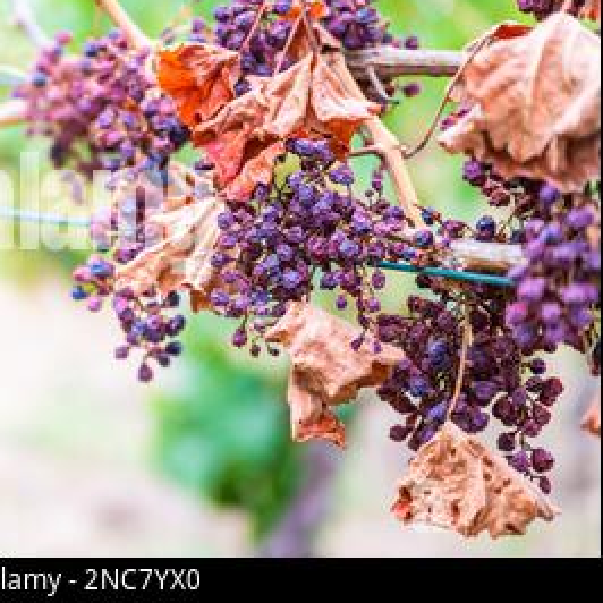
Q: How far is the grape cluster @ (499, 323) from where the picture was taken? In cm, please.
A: The grape cluster @ (499, 323) sits about 100.7 centimeters away.
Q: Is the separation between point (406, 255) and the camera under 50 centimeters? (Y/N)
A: N
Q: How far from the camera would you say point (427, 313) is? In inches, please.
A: Looks like 39.8 inches.
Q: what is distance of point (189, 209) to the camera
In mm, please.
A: It's 1057 millimeters away.
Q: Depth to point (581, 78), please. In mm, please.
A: 910 millimeters or so.
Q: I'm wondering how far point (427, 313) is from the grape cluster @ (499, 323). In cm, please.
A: Straight line: 3.8 centimeters.
